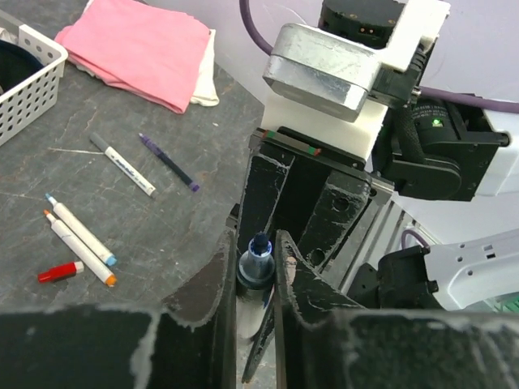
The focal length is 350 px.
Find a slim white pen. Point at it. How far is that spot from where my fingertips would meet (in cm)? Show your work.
Where the fingertips would meet: pixel (258, 239), depth ≈ 14.9 cm
Slim white pen: pixel (134, 174), depth ≈ 46.1 cm
Ahead = object depth − fingertip depth = 46.1 − 14.9 = 31.2 cm
Right of the fingertips ≈ -16.7 cm
Down from the fingertips ≈ -4.6 cm
Straight-line distance = √(ahead² + right² + down²) = √(31.2² + (-16.7)² + (-4.6)²) = 35.7 cm
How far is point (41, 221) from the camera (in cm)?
38.1
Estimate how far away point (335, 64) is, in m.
0.132
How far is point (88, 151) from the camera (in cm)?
46.1
